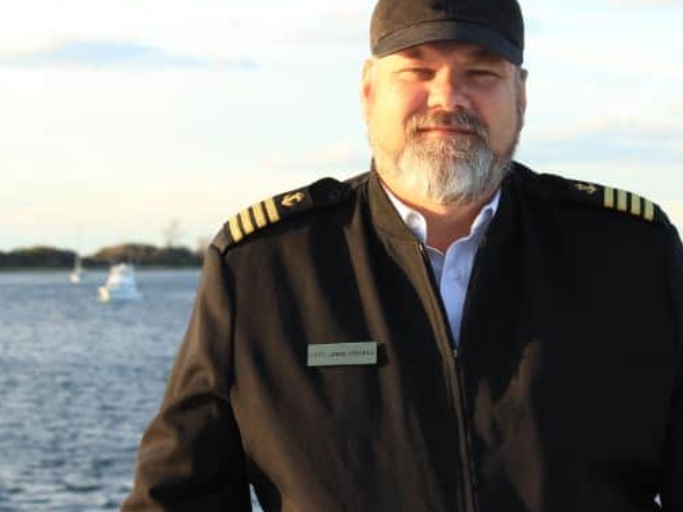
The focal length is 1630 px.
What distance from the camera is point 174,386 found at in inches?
121

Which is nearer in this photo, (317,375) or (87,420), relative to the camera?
(317,375)

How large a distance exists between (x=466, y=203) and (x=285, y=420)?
51cm

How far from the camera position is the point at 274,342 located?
9.79 feet

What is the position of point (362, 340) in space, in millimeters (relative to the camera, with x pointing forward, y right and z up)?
(2957, 38, -153)

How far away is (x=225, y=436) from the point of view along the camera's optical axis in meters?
3.03

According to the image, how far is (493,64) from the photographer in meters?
3.01

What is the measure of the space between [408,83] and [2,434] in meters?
29.2

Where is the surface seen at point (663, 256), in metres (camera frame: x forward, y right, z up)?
(3.02, 0.60, 0.00)

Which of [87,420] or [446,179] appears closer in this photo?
[446,179]

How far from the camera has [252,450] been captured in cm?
299

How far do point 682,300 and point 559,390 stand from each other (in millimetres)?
292

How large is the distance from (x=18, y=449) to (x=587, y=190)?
2649cm

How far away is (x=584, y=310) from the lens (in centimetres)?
296

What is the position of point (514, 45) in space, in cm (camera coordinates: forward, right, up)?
(302, 32, 39)

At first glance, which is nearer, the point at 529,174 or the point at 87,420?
the point at 529,174

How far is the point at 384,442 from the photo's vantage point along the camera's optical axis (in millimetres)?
2889

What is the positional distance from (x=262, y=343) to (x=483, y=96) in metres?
0.61

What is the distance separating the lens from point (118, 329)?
7716 centimetres

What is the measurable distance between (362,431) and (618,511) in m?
0.47

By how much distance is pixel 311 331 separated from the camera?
2990mm
